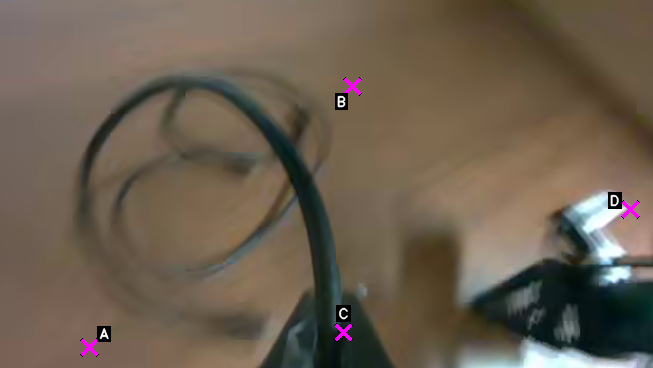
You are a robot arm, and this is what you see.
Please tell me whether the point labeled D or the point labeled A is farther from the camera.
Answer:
The more distant is the point labeled D.
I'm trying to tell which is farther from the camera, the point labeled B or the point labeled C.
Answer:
Looks like the point labeled B.
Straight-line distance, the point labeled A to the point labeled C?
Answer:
They're about 29.2 cm apart.
